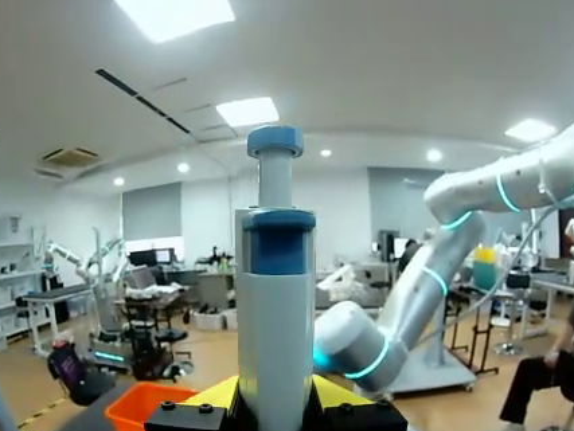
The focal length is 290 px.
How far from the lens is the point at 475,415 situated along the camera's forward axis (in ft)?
4.05

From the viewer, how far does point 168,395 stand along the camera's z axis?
486mm

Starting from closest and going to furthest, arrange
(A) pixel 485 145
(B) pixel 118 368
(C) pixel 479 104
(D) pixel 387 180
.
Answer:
(B) pixel 118 368 < (C) pixel 479 104 < (A) pixel 485 145 < (D) pixel 387 180

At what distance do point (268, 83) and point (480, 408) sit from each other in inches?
126.08

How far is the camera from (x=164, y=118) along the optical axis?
2.95 meters

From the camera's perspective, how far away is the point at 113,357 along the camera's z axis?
2054mm

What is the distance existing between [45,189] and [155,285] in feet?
11.46

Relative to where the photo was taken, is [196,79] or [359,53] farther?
[196,79]

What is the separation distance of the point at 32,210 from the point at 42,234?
0.47m

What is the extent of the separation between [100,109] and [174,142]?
1463mm

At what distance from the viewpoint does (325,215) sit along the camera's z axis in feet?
17.19

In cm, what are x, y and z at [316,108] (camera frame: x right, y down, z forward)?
(34.1, -124.8, 311.7)

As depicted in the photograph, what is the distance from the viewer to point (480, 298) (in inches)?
72.20

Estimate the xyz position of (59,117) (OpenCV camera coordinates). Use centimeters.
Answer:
(-230.1, -118.3, 216.7)

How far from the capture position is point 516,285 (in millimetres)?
2272

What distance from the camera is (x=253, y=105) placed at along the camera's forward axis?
286.5 cm

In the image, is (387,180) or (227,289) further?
(387,180)
